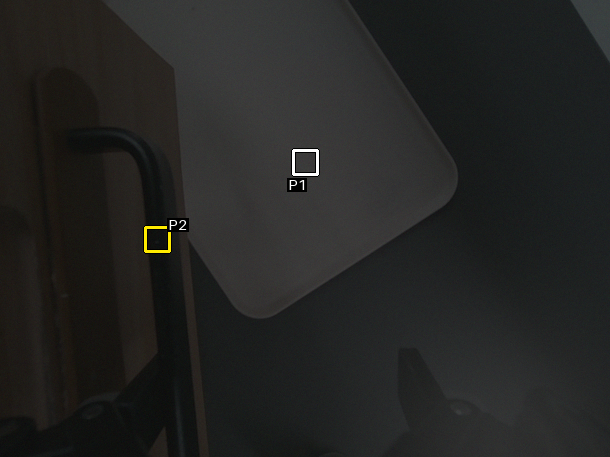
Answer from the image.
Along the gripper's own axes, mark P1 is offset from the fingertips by 0.4 centimeters to the right, 9.2 centimeters up and 23.7 centimeters forward.
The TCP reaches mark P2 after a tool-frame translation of 4.1 centimeters to the left, 5.3 centimeters up and 2.5 centimeters back.
